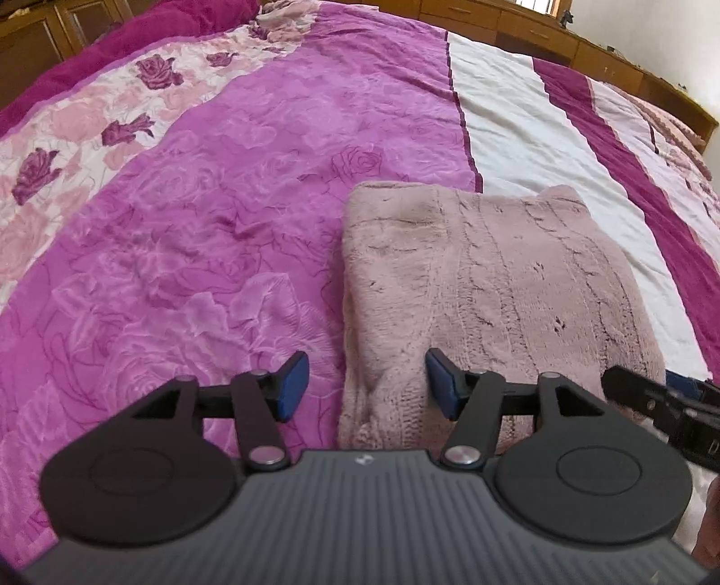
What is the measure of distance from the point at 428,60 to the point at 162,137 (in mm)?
628

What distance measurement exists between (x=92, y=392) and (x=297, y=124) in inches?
14.78

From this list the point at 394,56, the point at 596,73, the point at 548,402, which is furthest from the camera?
the point at 596,73

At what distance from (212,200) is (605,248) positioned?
0.334m

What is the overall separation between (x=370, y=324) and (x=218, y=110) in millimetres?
439

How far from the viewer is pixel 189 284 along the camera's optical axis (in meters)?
0.215

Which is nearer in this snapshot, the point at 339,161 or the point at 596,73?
the point at 339,161

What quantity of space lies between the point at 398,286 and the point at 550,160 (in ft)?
1.356

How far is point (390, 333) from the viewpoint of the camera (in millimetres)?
159

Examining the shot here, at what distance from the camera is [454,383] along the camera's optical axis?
0.334 ft

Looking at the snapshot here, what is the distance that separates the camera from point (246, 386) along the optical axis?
88mm

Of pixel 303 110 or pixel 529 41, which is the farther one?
pixel 529 41

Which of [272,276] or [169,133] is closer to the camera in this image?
[272,276]

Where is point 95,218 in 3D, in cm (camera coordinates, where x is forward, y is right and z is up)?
(24.5, -26.3, 5.7)

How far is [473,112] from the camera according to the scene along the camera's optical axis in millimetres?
521

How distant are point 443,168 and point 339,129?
0.468ft

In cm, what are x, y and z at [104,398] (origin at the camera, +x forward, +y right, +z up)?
(15.1, -16.3, -7.6)

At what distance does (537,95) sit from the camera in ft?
2.211

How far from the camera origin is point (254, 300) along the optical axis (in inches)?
8.22

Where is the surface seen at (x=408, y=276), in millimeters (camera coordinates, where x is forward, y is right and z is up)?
(188, 25, 0)

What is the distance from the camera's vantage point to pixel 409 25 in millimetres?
847

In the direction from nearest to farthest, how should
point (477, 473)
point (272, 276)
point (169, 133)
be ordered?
point (477, 473)
point (272, 276)
point (169, 133)

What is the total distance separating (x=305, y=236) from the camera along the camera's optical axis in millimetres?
255
